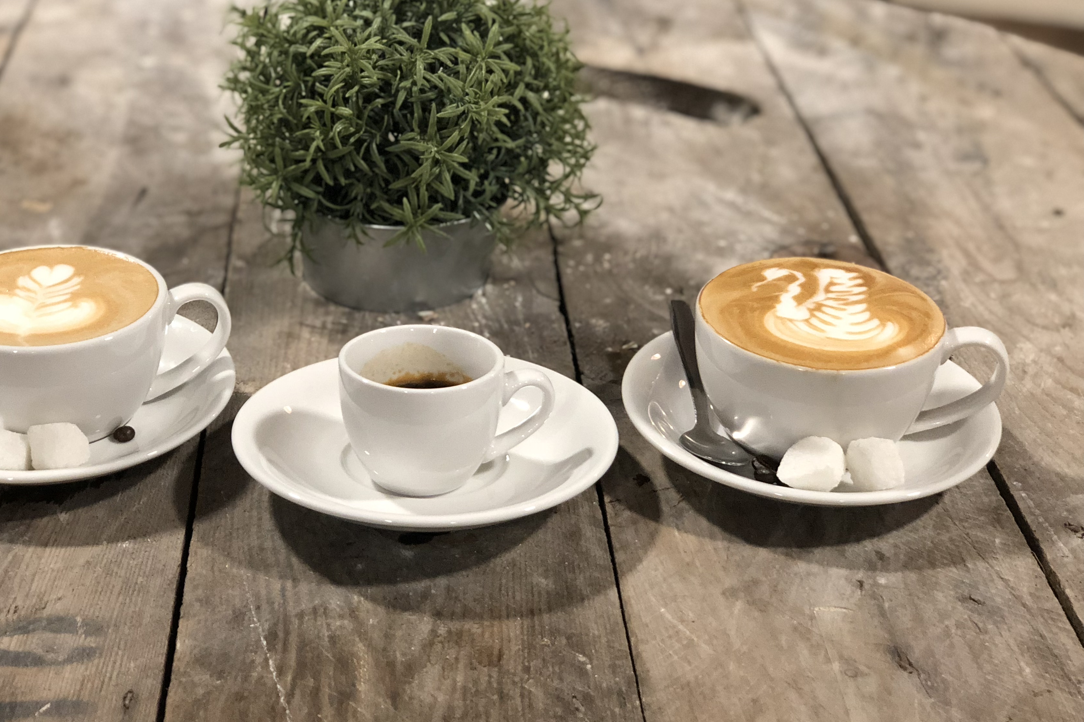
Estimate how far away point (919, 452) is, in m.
0.76
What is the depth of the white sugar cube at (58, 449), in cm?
72.0
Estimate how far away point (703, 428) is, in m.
0.75
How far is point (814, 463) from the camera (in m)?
0.71
